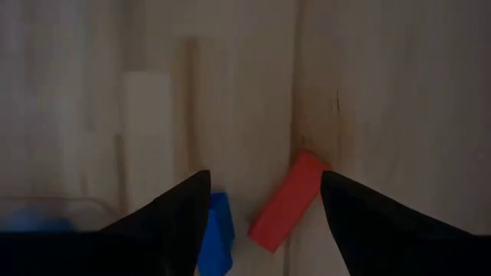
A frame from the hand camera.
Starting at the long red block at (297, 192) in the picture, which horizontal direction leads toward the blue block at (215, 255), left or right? left
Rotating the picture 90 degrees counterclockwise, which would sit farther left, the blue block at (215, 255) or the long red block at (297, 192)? the long red block
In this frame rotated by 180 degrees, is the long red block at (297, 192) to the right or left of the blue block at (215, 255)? left
